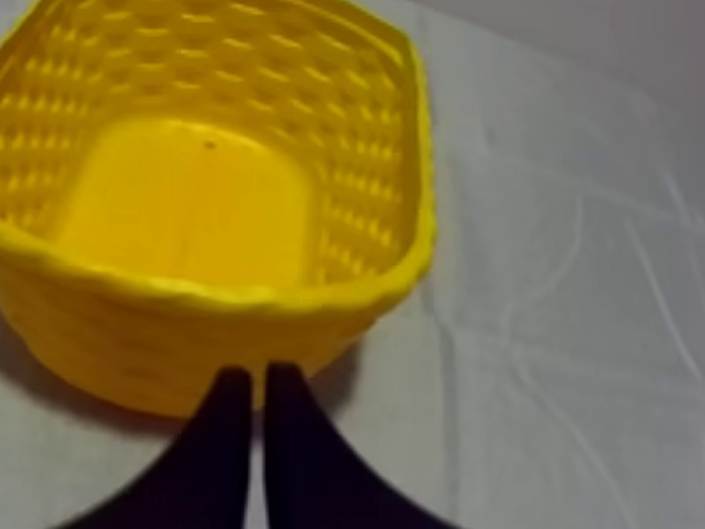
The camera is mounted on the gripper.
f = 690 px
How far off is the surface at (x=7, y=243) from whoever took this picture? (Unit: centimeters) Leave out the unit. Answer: 17.9
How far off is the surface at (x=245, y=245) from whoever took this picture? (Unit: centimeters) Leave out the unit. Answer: 34.6
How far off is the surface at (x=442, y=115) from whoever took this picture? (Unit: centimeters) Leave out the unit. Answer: 49.6
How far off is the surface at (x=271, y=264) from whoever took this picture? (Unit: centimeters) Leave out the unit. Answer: 34.2
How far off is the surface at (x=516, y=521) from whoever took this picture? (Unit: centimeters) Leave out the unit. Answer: 29.7
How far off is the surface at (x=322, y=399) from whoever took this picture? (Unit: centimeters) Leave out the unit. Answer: 30.5
